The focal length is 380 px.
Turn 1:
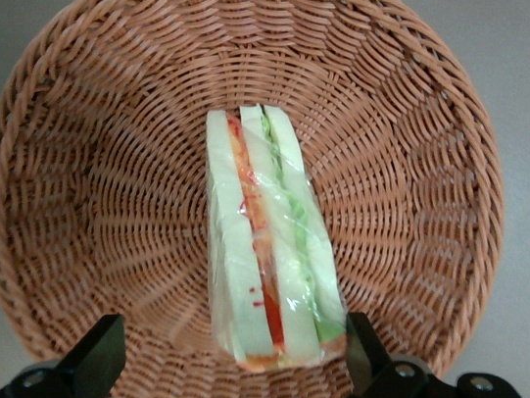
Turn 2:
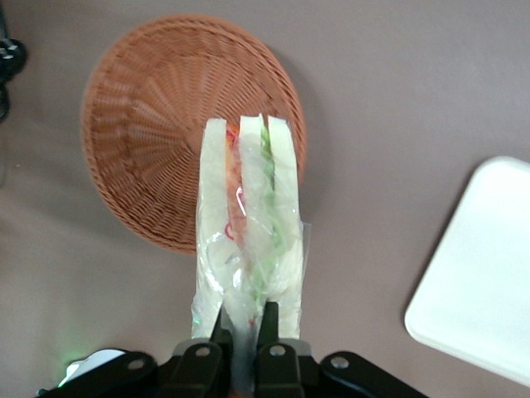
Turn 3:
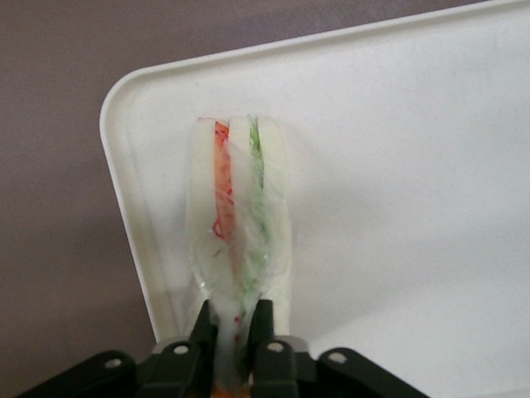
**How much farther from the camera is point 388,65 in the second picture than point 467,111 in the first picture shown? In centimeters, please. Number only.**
25.5

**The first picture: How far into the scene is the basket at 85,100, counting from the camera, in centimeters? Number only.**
23.1

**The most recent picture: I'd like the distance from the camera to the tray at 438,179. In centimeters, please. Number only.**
22.7

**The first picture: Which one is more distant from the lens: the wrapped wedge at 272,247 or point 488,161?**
point 488,161

